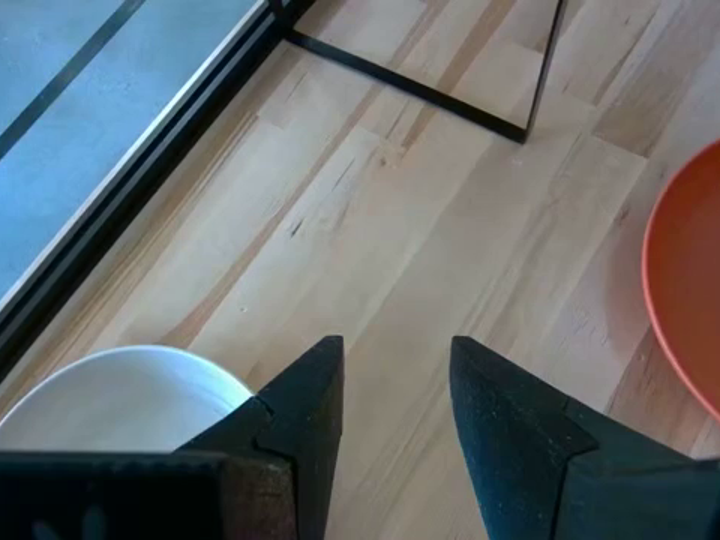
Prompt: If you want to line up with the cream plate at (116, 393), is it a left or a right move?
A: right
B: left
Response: B

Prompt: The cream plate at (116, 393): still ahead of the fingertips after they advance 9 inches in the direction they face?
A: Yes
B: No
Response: B

